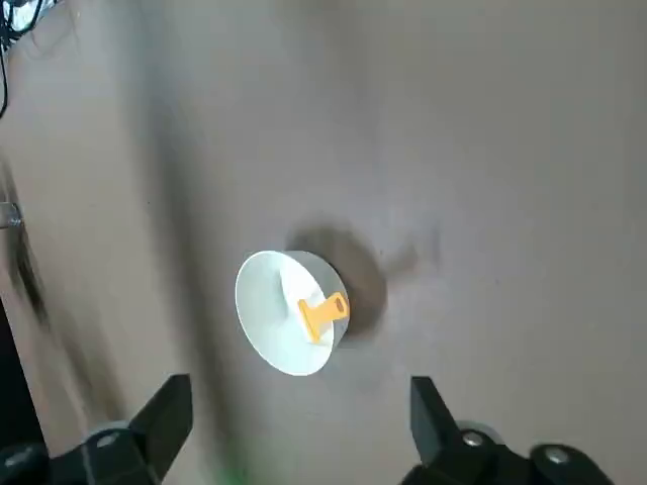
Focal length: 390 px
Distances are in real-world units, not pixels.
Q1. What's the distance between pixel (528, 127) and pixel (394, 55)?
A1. Around 107 mm.

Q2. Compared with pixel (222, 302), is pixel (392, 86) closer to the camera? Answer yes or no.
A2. Yes.

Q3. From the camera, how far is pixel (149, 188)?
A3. Around 517 mm.

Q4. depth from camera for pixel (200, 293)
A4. Around 502 mm.

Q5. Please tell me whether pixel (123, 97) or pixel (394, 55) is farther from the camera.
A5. Pixel (123, 97).

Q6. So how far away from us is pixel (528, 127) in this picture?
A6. Around 243 mm.

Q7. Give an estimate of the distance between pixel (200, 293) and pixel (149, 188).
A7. Around 157 mm.

